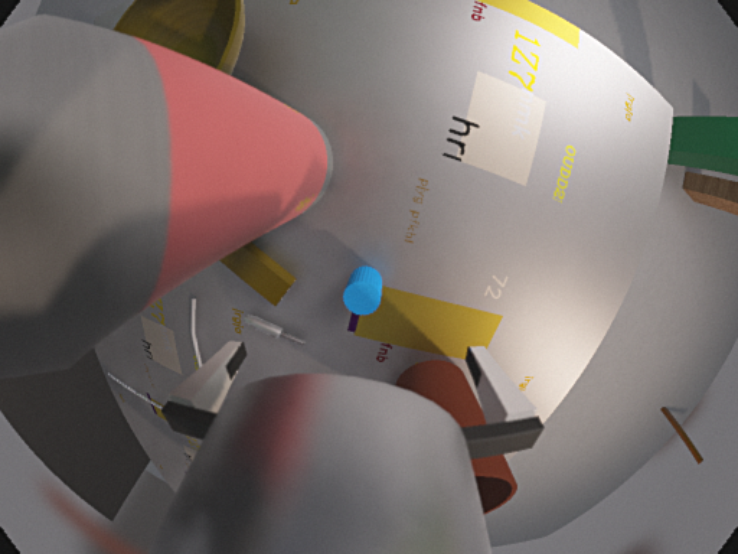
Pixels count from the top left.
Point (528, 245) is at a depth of 154 mm.
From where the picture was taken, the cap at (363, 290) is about 147 mm away.
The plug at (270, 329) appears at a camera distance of 182 mm.
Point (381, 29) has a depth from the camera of 113 mm.
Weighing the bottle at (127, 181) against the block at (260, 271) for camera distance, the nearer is the bottle.
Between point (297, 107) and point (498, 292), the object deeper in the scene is point (498, 292).
